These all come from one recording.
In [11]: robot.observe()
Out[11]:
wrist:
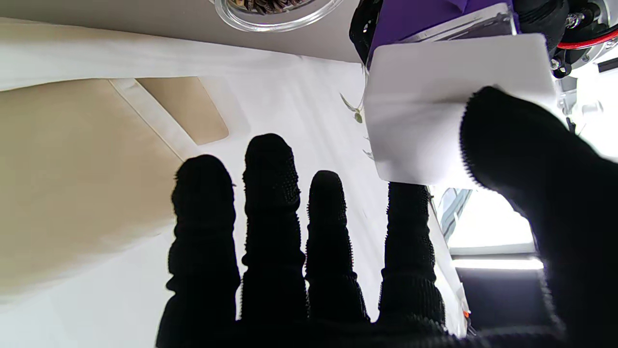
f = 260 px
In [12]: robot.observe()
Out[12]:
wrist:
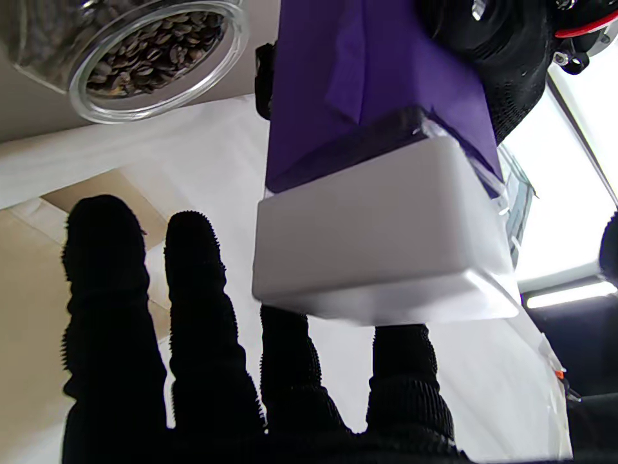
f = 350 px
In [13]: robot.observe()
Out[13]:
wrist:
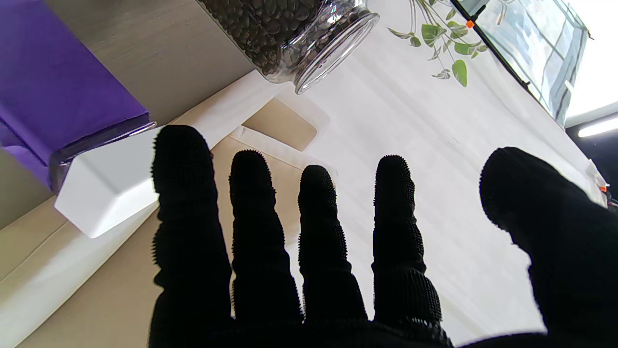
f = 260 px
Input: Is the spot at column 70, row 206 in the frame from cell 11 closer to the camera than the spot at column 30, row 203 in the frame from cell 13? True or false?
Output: true
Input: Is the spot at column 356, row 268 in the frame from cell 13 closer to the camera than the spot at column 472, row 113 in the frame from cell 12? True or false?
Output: false
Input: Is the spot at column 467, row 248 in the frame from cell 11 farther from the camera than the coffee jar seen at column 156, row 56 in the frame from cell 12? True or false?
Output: true
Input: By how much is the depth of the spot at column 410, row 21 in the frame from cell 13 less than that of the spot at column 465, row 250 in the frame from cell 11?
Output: 58.1 in
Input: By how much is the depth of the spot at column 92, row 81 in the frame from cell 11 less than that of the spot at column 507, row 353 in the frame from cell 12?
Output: 19.4 in
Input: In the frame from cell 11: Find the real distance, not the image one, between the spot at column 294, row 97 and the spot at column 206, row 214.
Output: 21.8 in
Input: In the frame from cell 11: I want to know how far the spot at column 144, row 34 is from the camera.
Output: 15.6 in
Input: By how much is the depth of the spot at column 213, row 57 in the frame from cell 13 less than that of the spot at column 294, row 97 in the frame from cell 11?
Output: 8.8 in
